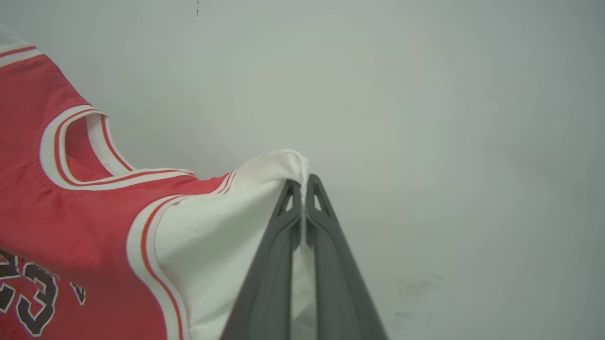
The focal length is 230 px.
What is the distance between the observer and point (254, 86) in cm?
45.4

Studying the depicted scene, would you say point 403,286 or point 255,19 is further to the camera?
point 403,286

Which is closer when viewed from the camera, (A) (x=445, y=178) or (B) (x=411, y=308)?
(A) (x=445, y=178)

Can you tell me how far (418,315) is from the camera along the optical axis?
1.786ft

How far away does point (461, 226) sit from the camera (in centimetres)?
45.3

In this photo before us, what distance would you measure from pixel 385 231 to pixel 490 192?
0.21 metres

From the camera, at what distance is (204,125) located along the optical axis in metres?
0.50

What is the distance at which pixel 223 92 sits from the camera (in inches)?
18.52

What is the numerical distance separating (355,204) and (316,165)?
0.12m

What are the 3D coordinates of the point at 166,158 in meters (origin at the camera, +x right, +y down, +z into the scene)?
(-0.327, -0.022, 0.551)

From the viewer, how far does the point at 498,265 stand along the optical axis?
463mm

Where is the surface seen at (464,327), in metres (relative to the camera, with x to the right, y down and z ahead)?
(0.393, 0.388, 0.532)

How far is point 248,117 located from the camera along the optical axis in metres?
0.48

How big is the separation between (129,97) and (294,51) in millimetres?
400

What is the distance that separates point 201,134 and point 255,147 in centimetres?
12.9

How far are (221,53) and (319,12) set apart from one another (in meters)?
0.20

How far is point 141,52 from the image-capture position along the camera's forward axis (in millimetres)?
480

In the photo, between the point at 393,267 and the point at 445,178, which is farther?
the point at 393,267

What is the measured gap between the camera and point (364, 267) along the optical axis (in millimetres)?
530

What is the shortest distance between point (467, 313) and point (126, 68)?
959 millimetres

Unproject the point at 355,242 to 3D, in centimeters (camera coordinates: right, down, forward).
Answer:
(11.9, 16.6, 51.0)
